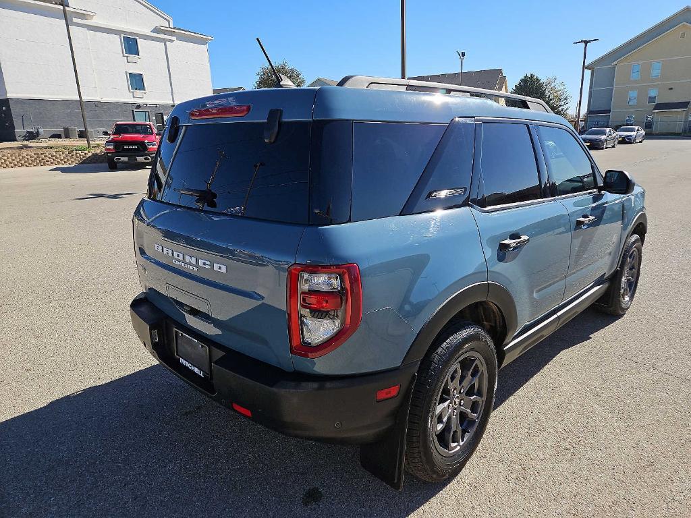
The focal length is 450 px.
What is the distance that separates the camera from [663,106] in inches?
2122

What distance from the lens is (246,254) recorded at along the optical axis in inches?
76.5

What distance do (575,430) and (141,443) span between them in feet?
8.45

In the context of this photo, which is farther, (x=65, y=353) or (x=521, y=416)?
(x=65, y=353)

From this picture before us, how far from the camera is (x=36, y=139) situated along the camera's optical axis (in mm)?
32719

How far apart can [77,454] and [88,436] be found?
15cm

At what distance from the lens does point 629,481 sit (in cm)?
234

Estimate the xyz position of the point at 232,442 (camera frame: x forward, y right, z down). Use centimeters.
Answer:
(266, -66, 107)

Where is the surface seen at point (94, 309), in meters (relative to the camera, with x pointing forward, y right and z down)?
(4.54, -2.51, 0.50)

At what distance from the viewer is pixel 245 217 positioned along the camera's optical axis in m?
2.08

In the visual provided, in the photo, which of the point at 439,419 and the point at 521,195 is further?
the point at 521,195

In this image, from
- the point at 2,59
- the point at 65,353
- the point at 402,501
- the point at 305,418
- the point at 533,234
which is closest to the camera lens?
the point at 305,418

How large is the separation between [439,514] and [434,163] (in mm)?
1689

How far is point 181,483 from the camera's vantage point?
234 cm

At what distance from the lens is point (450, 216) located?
86.9 inches

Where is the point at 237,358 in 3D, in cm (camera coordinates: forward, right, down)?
(208, -49, 46)

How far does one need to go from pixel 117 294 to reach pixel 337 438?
3863 millimetres

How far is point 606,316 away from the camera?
4.40 m

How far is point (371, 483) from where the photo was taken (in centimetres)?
236

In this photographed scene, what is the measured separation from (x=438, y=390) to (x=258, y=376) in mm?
847

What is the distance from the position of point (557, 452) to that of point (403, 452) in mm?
1063

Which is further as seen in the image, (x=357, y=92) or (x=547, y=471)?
(x=547, y=471)

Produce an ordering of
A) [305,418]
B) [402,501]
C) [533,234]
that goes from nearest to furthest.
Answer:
[305,418] < [402,501] < [533,234]
